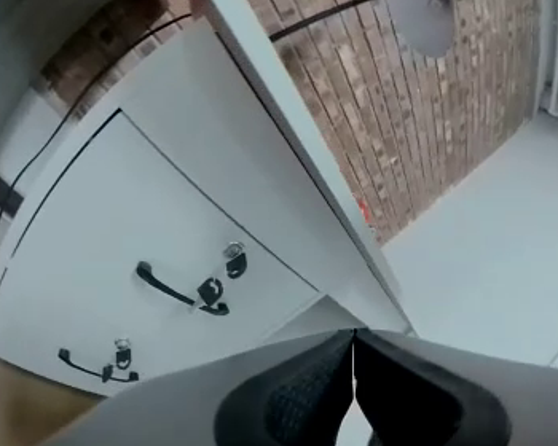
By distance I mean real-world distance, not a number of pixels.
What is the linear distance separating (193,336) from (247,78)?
301 mm

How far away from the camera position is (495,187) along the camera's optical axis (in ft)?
3.48

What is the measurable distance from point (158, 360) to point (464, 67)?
1387mm

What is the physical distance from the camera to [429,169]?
1067 millimetres

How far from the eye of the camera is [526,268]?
2.503 ft

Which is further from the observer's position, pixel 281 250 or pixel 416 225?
pixel 416 225

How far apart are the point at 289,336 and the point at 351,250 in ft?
2.25

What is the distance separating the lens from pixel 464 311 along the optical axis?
0.86 meters

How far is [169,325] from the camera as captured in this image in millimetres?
283

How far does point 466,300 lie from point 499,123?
1.14 meters

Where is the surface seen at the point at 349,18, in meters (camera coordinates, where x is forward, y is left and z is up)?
(0.568, -0.174, 0.619)

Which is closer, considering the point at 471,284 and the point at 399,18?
the point at 399,18

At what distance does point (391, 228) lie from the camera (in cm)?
124.4

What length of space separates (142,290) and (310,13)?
29.31 inches

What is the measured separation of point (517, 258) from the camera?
2.665 ft

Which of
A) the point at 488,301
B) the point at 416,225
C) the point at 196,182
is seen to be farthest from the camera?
the point at 416,225

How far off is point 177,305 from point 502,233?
1.42 meters

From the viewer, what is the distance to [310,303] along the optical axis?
34.5 centimetres

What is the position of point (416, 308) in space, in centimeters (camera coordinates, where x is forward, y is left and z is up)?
(101.2, -64.7, -43.2)

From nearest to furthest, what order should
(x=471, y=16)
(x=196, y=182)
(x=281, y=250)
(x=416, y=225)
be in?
(x=196, y=182) < (x=281, y=250) < (x=471, y=16) < (x=416, y=225)

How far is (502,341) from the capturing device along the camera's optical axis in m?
0.70

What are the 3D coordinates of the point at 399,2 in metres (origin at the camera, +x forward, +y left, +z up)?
(0.271, -0.169, 0.364)

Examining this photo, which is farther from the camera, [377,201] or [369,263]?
[377,201]
